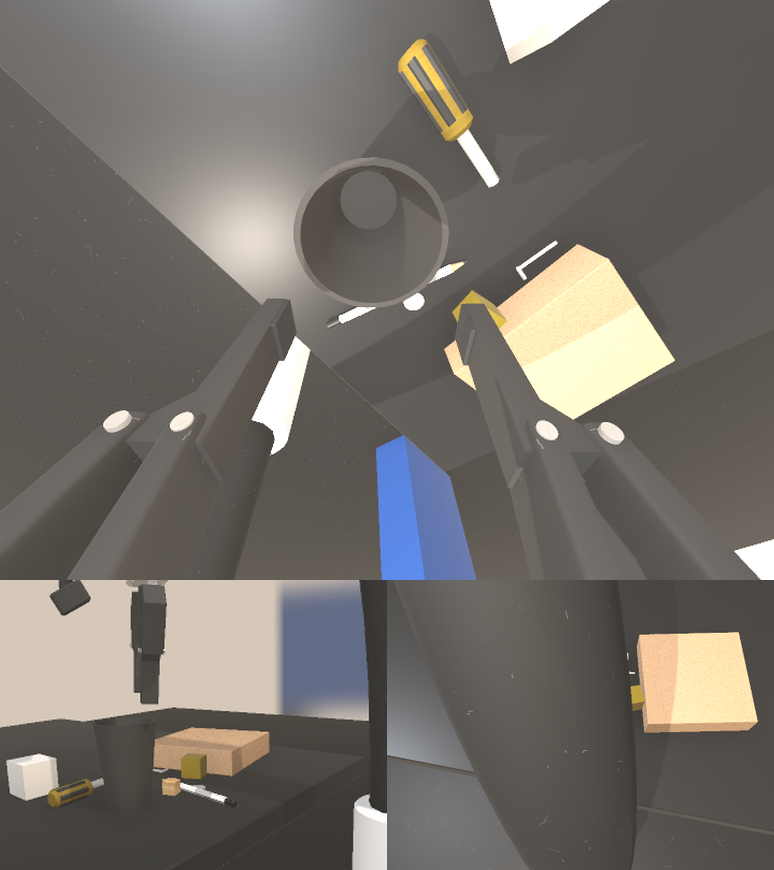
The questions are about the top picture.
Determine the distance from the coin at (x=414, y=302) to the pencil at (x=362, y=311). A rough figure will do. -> around 0.05 m
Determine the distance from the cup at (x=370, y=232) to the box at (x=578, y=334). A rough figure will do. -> around 0.21 m
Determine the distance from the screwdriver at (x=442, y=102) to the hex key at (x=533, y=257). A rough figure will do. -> around 0.16 m
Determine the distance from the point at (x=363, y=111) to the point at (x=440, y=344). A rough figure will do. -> around 0.22 m
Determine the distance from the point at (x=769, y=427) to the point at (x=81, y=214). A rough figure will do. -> around 3.35 m
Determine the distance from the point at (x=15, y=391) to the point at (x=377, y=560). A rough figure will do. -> around 2.36 m
